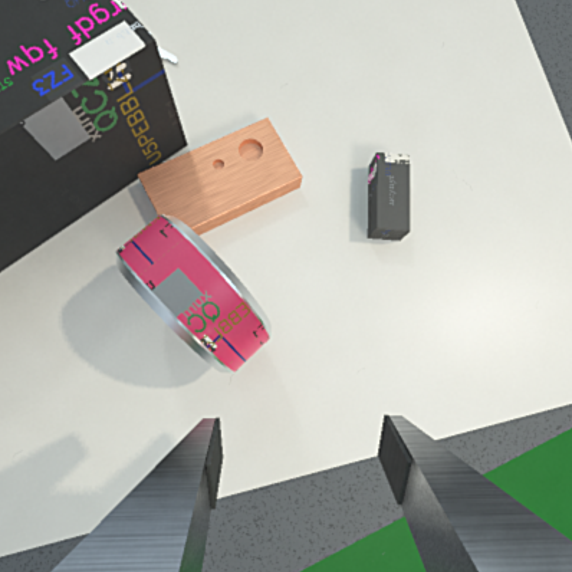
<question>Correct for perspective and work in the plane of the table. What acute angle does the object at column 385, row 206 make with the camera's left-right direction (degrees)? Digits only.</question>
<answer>87</answer>
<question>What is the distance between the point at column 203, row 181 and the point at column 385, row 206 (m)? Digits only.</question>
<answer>0.122</answer>
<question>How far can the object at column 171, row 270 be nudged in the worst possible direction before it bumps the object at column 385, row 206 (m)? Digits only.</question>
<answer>0.098</answer>
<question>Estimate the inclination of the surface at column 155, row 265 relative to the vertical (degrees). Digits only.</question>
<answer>77</answer>
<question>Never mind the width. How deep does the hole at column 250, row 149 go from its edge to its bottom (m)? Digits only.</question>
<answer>0.005</answer>
